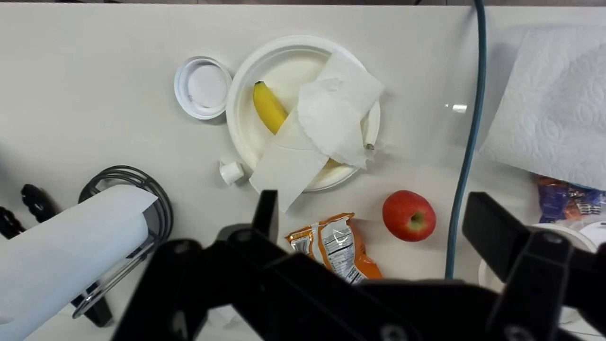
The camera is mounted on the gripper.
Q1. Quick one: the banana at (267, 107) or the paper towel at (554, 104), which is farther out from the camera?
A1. the banana

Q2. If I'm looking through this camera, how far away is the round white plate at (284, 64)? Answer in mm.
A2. 506mm

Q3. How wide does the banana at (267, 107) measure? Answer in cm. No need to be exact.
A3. 4cm

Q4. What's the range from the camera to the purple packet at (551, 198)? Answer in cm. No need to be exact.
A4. 48cm

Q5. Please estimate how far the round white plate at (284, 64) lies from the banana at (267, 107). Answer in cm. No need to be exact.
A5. 7cm

